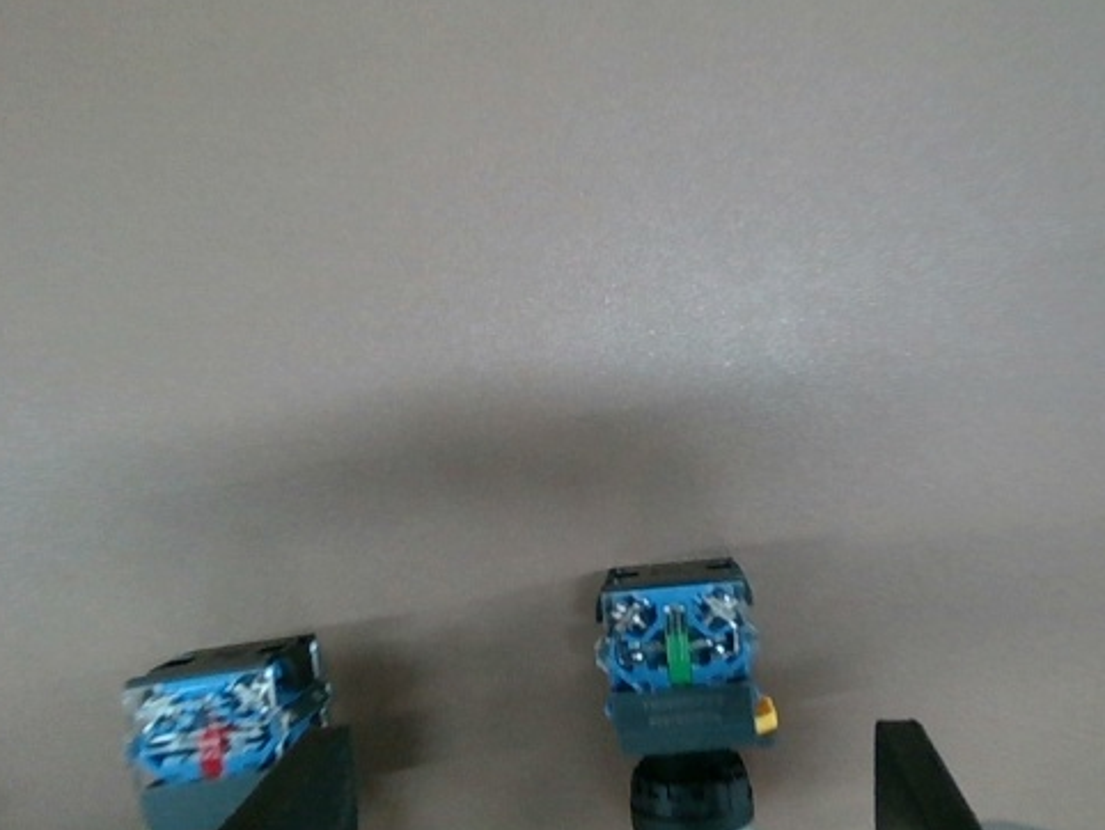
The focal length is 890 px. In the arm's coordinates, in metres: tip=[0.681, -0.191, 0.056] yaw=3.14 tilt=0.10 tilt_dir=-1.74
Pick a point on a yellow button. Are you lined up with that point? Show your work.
Yellow button: at (682, 744)
Where the gripper would land: (620, 679)
Error right in the picture ~ 0.013 m
Error up in the picture ~ -0.014 m
Picture right, in the arm's axes = (cos(yaw), sin(yaw)) = (cos(3.14), sin(3.14)) = (-1.000, 0.002)
Picture up, in the arm's axes = (-sin(yaw), cos(yaw)) = (-0.002, -1.000)
Move = error right * picture right + error up * picture up = 0.013 * (-1.000, 0.002) + (-0.014) * (-0.002, -1.000) = (-0.013, 0.014) m
New position = tip + move = (0.681, -0.191) + (-0.013, 0.014) = (0.668, -0.177) m
Distance to move = sqrt((-0.013)**2 + 0.014**2) = 0.019 m
Lined up (within 0.02 m)? 0.019 < 0.02, so yes
